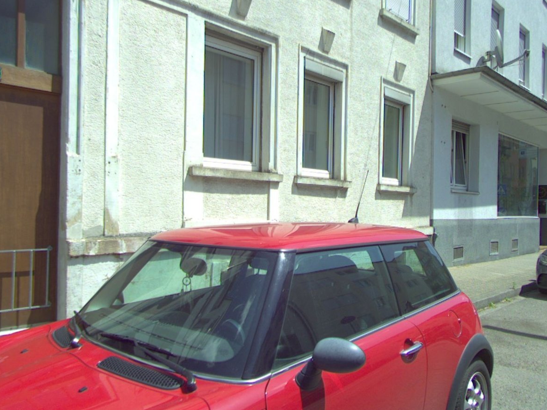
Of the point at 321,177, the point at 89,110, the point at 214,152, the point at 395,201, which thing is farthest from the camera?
the point at 395,201

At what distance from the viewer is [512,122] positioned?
45.5 feet

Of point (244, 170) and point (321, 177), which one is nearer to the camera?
point (244, 170)

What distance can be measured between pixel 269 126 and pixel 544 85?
13.6 meters

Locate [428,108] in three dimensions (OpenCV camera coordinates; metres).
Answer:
(3.35, -2.03, 10.39)

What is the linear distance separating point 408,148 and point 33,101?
7489mm

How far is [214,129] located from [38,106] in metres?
2.83

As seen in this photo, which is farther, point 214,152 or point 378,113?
point 378,113

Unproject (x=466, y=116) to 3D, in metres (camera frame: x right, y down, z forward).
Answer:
(4.65, -2.08, 11.64)

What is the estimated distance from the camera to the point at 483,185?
12405 mm

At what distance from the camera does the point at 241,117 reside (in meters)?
7.32

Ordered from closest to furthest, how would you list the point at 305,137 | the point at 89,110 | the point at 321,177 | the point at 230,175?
the point at 89,110 < the point at 230,175 < the point at 321,177 < the point at 305,137

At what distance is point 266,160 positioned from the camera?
6.87 m

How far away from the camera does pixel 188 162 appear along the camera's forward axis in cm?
578

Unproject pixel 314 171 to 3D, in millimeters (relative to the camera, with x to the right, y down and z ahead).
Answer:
(671, -546, 7820)

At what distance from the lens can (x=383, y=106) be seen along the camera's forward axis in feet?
34.1

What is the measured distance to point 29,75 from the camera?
4.47m

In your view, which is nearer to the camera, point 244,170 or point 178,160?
point 178,160

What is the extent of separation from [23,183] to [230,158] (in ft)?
10.3

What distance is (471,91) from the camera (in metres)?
11.3

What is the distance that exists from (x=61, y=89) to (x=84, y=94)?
243 millimetres

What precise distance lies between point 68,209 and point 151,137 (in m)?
1.30

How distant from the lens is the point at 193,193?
5810 millimetres
